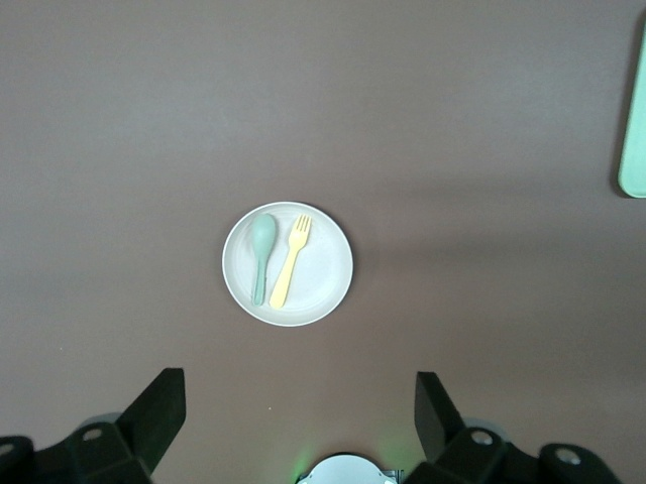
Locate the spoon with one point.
(262,253)
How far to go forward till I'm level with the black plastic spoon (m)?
I'd need a view that shows the black plastic spoon, and this one doesn't.
